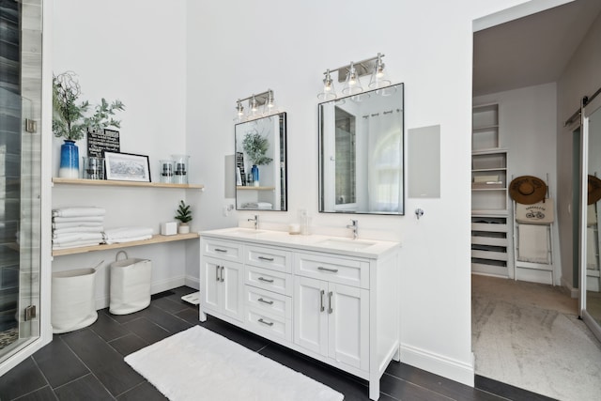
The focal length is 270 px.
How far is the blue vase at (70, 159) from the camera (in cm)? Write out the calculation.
Endpoints: (70, 140), (68, 178)
Real size ~ 34.7 cm
Size in pixels = sqrt((70 - 68)**2 + (178 - 140)**2) = 38 px
Depth = focal length * real size / size in pixels = 270 * 34.7 / 38 = 246.6 cm
